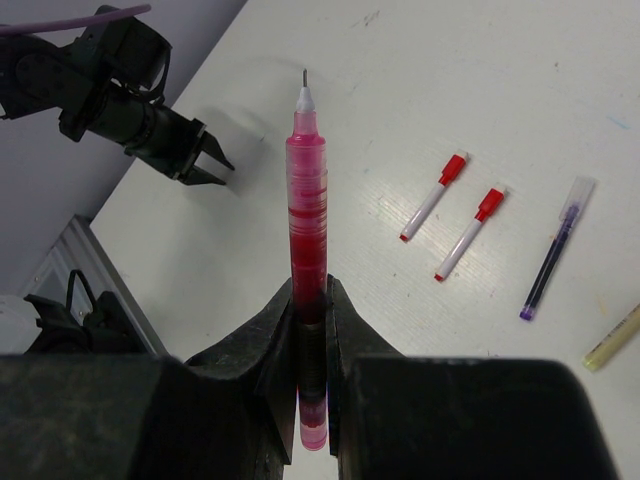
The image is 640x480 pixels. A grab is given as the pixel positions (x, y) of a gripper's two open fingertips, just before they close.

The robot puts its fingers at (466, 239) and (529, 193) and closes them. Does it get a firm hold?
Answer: No

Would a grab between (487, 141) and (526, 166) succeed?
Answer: No

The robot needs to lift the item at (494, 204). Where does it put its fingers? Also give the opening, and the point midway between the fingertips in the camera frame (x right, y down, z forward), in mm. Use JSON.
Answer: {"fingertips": [[458, 229], [519, 183]], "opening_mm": 72, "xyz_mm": [160, -31, 389]}

